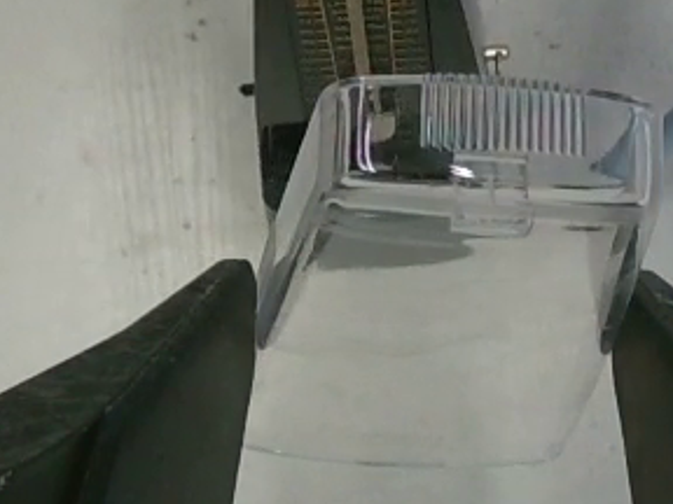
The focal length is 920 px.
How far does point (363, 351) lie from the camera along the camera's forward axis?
0.454 ft

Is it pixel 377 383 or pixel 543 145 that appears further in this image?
pixel 377 383

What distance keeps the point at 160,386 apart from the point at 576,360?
0.205 ft

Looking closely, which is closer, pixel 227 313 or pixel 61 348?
pixel 227 313

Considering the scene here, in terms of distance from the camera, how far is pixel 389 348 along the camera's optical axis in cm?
13.6

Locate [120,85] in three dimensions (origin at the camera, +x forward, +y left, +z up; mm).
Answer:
(399, 90, 71)

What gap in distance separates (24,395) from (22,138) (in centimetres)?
32.6

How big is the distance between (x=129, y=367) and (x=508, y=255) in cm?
4.4

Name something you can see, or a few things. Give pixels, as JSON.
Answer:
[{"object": "clear cover", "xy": [459, 255]}]

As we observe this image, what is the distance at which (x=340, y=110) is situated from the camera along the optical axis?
99 millimetres

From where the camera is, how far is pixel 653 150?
97mm

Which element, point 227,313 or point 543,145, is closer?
point 543,145

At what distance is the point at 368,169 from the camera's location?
9.7 centimetres

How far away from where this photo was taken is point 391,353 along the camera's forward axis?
0.14 metres

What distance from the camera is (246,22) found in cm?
39.6

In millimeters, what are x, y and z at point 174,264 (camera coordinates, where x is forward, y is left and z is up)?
(386, 65, -5)

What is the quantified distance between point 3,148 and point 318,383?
0.29 m

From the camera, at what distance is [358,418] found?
0.16 meters
